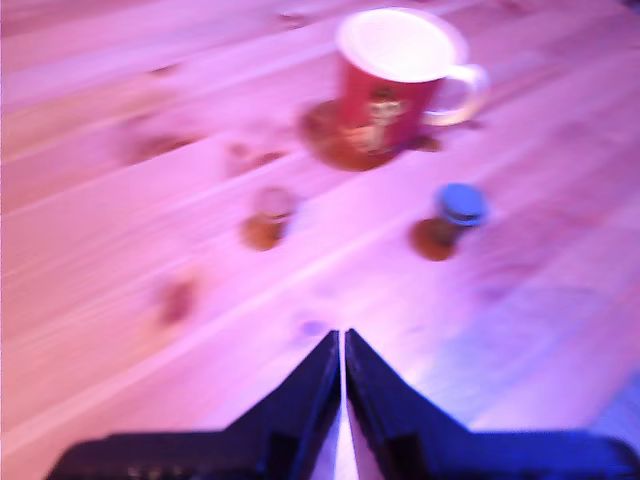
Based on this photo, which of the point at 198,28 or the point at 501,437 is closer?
the point at 501,437

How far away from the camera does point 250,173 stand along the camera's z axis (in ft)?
1.131

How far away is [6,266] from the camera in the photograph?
279 mm

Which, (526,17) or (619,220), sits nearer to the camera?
(619,220)

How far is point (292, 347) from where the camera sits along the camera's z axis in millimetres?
275

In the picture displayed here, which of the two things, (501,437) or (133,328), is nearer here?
(501,437)

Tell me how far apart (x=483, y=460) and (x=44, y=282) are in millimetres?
291

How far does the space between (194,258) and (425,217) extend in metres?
0.172

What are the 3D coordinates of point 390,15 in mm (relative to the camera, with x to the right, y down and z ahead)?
(51, -173, 343)

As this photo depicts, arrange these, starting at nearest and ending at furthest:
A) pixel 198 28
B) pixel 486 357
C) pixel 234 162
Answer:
pixel 486 357, pixel 234 162, pixel 198 28

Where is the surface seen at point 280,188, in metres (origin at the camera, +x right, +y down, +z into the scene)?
(-0.032, -0.042, 0.341)

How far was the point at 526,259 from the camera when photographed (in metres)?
0.335

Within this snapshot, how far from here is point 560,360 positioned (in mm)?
294

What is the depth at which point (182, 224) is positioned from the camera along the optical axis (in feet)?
1.023

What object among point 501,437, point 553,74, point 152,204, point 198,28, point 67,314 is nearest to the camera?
point 501,437

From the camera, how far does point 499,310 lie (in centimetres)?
30.8

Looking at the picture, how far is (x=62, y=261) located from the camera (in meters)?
0.285

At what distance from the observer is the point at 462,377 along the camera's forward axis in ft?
0.915

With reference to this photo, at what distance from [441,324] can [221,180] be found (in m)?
0.188

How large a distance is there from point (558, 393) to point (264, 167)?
0.254 meters

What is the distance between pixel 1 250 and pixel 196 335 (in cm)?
13.6

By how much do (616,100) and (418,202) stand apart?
0.273 meters

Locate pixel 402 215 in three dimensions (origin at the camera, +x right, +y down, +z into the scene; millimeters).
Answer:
(60, -21, 342)
